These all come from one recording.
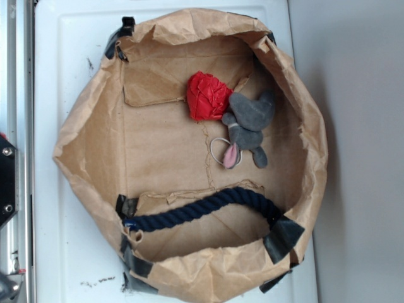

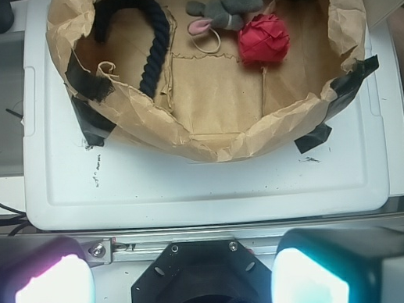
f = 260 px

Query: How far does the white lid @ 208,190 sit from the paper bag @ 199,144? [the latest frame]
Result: 12.8 cm
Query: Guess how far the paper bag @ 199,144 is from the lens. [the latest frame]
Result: 16.0 cm
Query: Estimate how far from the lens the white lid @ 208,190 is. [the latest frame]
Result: 28.0 cm
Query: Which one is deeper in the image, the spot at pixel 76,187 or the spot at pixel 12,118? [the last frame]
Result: the spot at pixel 12,118
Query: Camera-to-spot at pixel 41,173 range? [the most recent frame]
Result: 26.8 cm
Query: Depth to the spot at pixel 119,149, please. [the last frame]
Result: 27.8 cm
